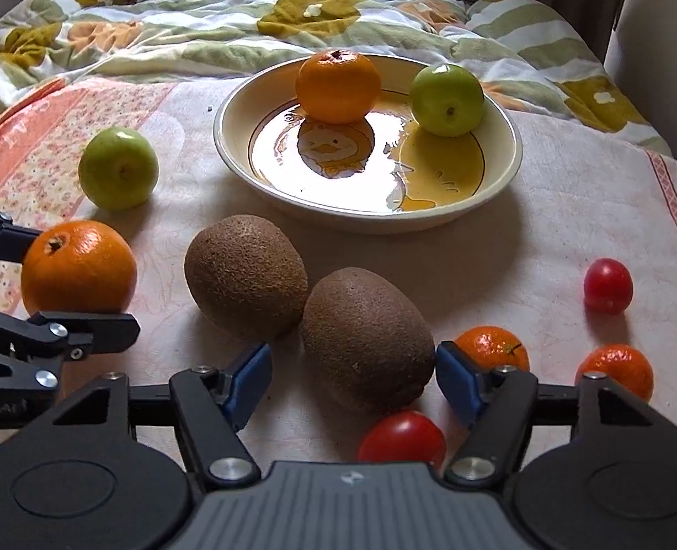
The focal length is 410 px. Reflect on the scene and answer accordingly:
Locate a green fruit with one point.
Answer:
(446, 99)

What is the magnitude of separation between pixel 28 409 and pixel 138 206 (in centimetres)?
18.1

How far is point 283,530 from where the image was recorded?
0.046 m

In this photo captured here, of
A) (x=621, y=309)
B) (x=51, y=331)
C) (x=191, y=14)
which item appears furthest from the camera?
(x=191, y=14)

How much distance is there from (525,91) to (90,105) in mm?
708

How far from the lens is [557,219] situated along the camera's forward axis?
247 mm

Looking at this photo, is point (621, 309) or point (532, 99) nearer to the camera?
point (621, 309)

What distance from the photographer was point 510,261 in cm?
22.5

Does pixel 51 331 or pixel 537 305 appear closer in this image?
pixel 51 331

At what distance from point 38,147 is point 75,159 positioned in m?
0.065

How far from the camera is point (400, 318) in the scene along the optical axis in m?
0.141

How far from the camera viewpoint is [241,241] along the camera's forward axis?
0.586 ft

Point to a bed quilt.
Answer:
[234, 18]

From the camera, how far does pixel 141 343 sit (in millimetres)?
188

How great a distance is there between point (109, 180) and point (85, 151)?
0.030 m

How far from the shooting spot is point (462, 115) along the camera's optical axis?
258 millimetres

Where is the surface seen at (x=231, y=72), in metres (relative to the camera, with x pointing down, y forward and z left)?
(-0.405, 0.739, 0.219)

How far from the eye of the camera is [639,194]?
0.269 m

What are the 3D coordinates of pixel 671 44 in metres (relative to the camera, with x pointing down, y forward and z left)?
(-0.610, 0.700, -0.904)
